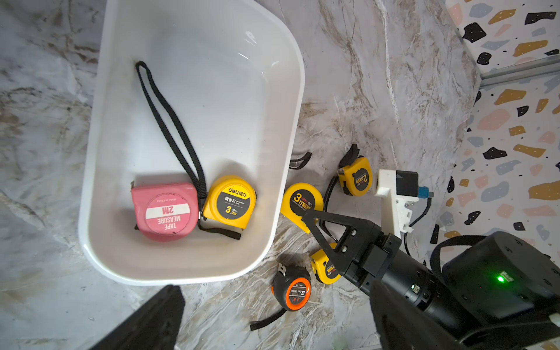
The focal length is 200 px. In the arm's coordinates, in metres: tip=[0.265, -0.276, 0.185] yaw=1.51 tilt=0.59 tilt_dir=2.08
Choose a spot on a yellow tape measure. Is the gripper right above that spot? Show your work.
Yellow tape measure: at (229, 201)
Spot straight below the gripper: (213, 210)
Error right in the image ≈ 0.019 m
Error up in the image ≈ 0.007 m
Image right, in the arm's axes = (cos(yaw), sin(yaw)) = (cos(1.51), sin(1.51)) = (0.061, 0.998)
Image up, in the arm's axes = (-sin(yaw), cos(yaw)) = (-0.998, 0.061)
Move = error right × image right + error up × image up = 0.019 × (0.061, 0.998) + 0.007 × (-0.998, 0.061) = (-0.006, 0.019) m
New position = tip + move = (0.265, -0.276) + (-0.006, 0.019) = (0.259, -0.257) m
Distance to move = √((-0.006)² + 0.019²) = 0.01992 m
Lined up (within 0.02 m)? 0.01992 < 0.02, so yes
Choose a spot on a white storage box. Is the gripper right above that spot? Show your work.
White storage box: at (194, 272)
Spot straight below the gripper: (213, 210)
Error right in the image ≈ -0.026 m
Error up in the image ≈ -0.052 m
Image right, in the arm's axes = (cos(yaw), sin(yaw)) = (cos(1.51), sin(1.51)) = (0.061, 0.998)
Image up, in the arm's axes = (-sin(yaw), cos(yaw)) = (-0.998, 0.061)
Move = error right × image right + error up × image up = -0.026 × (0.061, 0.998) + (-0.052) × (-0.998, 0.061) = (0.050, -0.029) m
New position = tip + move = (0.265, -0.276) + (0.050, -0.029) = (0.315, -0.305) m
Distance to move = √(0.050² + (-0.029)²) = 0.058 m
Lined up (within 0.02 m)? 0.058 ≥ 0.02, so no
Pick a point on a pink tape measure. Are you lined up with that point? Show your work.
Pink tape measure: at (165, 209)
Spot straight below the gripper: (213, 210)
Error right in the image ≈ -0.047 m
Error up in the image ≈ 0.007 m
Image right, in the arm's axes = (cos(yaw), sin(yaw)) = (cos(1.51), sin(1.51)) = (0.061, 0.998)
Image up, in the arm's axes = (-sin(yaw), cos(yaw)) = (-0.998, 0.061)
Move = error right × image right + error up × image up = -0.047 × (0.061, 0.998) + 0.007 × (-0.998, 0.061) = (-0.010, -0.046) m
New position = tip + move = (0.265, -0.276) + (-0.010, -0.046) = (0.255, -0.322) m
Distance to move = √((-0.010)² + (-0.046)²) = 0.047 m
Lined up (within 0.02 m)? 0.047 ≥ 0.02, so no
